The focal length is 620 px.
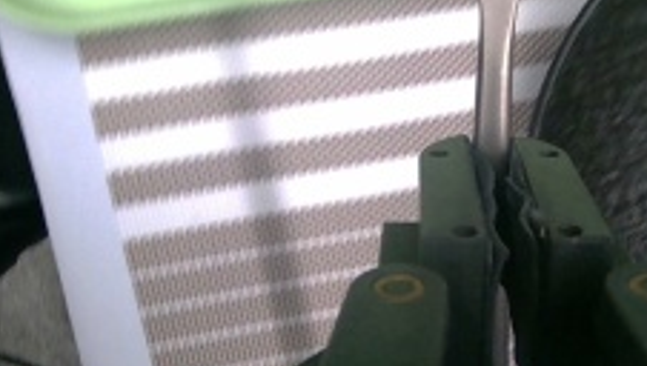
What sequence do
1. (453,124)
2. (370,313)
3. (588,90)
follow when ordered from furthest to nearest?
(453,124), (588,90), (370,313)

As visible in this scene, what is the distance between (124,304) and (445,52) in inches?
5.28

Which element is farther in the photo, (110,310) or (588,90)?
(110,310)

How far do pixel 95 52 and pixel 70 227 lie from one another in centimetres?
5.6

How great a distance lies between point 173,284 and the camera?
218mm

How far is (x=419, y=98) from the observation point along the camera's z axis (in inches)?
8.02

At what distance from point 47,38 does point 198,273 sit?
0.285 ft

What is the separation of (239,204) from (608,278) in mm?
155

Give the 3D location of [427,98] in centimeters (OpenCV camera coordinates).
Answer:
(3.5, -2.8, 20.4)

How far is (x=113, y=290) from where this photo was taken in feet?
0.719

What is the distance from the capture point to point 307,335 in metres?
0.220

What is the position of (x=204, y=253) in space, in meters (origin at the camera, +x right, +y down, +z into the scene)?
(-0.038, 0.023, 0.216)

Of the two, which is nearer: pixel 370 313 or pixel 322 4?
pixel 370 313

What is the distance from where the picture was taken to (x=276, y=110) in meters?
0.206

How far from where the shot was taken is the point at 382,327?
0.066 meters

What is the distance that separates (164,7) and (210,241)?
0.076 m

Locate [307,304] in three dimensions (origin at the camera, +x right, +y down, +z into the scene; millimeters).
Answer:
(-4, 41, 217)

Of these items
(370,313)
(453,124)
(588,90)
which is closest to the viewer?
(370,313)

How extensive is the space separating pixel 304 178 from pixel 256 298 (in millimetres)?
44

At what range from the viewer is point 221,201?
212 millimetres

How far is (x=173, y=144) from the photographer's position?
0.209 metres

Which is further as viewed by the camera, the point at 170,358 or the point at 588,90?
the point at 170,358

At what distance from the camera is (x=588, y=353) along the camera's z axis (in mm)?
74
